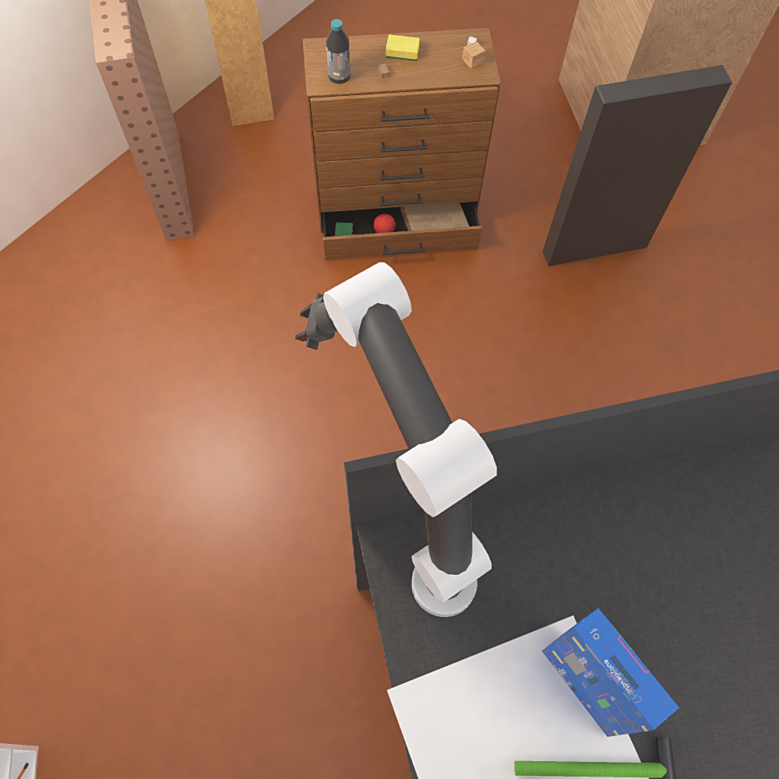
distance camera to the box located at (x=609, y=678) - 1.30 meters
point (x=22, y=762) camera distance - 2.10 meters
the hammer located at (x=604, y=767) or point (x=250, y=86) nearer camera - the hammer located at (x=604, y=767)
